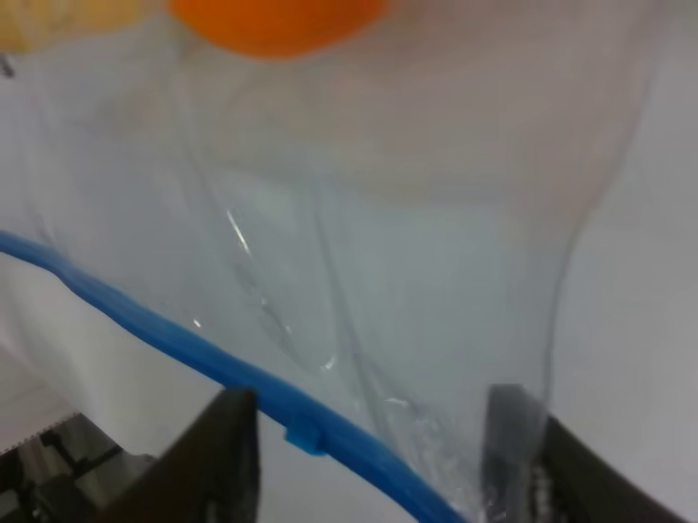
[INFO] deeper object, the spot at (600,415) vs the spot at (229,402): the spot at (600,415)
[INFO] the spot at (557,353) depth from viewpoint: 163 mm
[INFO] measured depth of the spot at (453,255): 174 mm
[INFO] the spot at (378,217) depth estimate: 189 mm
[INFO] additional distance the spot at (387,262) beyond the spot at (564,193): 50 mm
